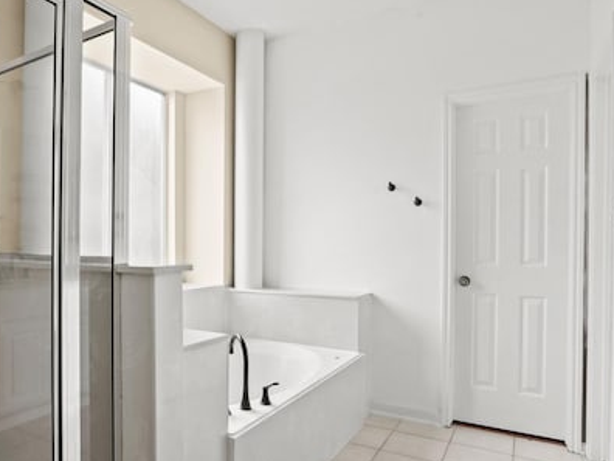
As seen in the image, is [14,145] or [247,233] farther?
[247,233]

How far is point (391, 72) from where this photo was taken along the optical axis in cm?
343

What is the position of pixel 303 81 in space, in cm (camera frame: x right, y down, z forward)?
(-5, -107, 368)

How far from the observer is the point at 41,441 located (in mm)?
1262

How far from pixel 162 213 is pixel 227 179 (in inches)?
21.7

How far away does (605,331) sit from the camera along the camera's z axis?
2.77 metres

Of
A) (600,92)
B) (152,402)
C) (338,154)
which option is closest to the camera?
(152,402)

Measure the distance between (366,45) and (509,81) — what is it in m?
0.93

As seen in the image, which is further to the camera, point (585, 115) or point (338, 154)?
point (338, 154)

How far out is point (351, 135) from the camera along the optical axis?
11.6 feet

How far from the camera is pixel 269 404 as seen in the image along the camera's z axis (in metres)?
2.18

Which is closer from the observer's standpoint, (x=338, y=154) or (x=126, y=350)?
(x=126, y=350)

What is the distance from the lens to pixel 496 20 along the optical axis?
10.5ft

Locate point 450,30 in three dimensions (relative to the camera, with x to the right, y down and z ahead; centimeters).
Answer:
(86, -123, 330)

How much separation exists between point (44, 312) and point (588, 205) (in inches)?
110

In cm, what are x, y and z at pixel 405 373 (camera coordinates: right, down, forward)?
(62, 93, 333)

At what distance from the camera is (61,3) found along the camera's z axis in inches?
52.4

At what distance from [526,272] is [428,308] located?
586 millimetres

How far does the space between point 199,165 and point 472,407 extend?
2501 mm

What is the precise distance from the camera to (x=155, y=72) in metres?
3.38

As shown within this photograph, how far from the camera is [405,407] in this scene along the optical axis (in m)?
3.32

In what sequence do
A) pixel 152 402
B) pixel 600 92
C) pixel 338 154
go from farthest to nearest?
pixel 338 154 > pixel 600 92 > pixel 152 402

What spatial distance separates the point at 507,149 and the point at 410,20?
103 cm
